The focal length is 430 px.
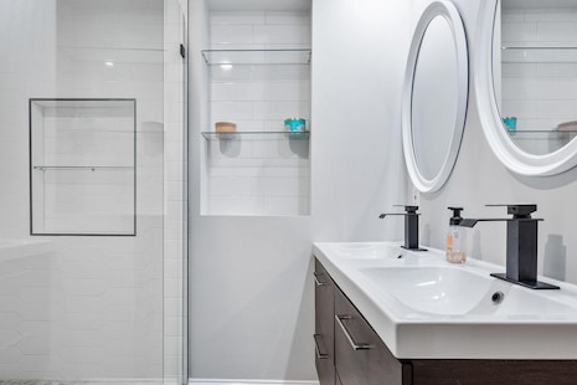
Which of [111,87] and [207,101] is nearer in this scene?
[111,87]

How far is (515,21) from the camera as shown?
4.51 ft

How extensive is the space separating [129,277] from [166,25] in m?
1.20

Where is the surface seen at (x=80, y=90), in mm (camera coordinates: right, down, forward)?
(-579, -283, 1192)

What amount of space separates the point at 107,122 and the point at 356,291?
0.93 metres

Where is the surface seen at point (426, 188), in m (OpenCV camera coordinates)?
(0.65, -0.02, 2.09)

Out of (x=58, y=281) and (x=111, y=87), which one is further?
(x=111, y=87)

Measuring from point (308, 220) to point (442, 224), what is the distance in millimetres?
723

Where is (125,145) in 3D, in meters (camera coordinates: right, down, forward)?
(-0.56, -0.16, 1.47)

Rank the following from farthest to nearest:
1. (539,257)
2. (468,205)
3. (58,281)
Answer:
1. (468,205)
2. (539,257)
3. (58,281)

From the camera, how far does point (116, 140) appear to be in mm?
1402

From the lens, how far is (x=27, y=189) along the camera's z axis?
936mm

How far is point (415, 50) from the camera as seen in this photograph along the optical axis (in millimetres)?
2262

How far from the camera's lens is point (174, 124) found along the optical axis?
84.1 inches

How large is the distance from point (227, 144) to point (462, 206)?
1.38m

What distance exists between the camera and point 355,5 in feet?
8.02

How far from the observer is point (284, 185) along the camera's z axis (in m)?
2.57

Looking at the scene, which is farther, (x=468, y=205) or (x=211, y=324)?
(x=211, y=324)

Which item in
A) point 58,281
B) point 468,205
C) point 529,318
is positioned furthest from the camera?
point 468,205

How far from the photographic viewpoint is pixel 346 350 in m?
1.22

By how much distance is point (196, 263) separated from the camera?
2.36 metres

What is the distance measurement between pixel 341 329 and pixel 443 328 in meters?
0.65

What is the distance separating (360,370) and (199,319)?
1.52m
